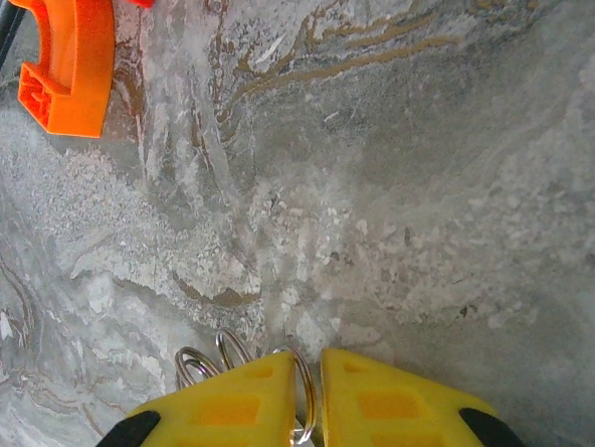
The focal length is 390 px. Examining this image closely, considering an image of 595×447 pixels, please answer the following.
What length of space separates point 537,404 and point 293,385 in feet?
0.158

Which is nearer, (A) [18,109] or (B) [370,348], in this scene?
(B) [370,348]

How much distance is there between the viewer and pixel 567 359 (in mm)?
64

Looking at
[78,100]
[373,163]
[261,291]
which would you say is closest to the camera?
[373,163]

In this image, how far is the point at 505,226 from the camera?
2.70 inches

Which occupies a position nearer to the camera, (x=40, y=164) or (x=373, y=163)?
(x=373, y=163)

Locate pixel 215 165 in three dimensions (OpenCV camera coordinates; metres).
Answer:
(-0.024, -0.017, 0.114)

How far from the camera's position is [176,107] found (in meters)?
0.124

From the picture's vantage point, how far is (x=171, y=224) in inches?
5.11

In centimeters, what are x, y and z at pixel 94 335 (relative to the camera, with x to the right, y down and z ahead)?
(-8.8, 4.9, 17.1)

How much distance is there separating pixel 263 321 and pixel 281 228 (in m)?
0.027

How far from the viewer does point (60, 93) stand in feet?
0.449

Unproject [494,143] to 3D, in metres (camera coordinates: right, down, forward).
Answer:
(0.035, -0.014, 0.068)

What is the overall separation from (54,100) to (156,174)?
0.045 metres

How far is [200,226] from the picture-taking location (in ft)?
0.396

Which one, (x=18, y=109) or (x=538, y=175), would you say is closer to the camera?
(x=538, y=175)

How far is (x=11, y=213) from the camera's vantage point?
0.737 ft

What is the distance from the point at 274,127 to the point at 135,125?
66 millimetres

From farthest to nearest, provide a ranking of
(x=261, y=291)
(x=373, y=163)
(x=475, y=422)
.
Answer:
(x=261, y=291)
(x=373, y=163)
(x=475, y=422)

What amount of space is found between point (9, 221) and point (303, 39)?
22.0cm

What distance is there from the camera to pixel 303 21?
0.092 meters

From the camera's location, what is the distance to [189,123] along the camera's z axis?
0.395ft

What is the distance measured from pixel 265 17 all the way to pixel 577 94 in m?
0.072
